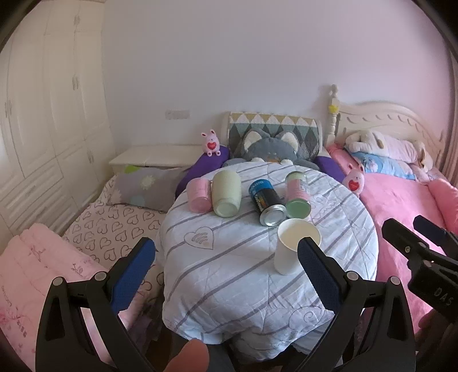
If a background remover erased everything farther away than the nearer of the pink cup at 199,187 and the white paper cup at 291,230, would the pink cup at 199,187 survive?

no

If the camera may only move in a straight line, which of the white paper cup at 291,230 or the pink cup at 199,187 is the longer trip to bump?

the pink cup

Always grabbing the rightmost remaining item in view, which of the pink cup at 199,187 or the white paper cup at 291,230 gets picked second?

the pink cup

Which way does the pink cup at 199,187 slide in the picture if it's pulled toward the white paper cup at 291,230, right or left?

right

